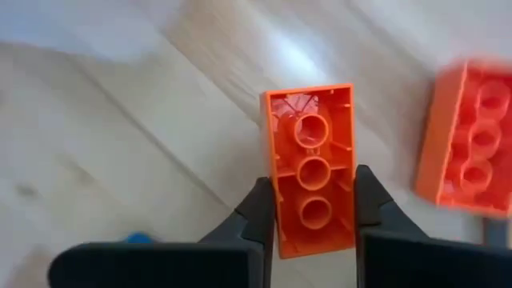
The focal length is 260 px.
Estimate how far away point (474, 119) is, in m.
0.108
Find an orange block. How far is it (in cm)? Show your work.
Position in the image: (308, 113)
Edge pixels: (306, 88), (316, 252)
Apparent span = sqrt((316 - 306)^2 + (252 - 88)^2) = 164 px
True span: about 6.0 cm
Distance from the camera = focal length * true span / apparent span = 260 * 6.0 / 164 = 9.5 cm
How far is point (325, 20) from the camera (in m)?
0.133
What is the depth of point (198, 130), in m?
0.142
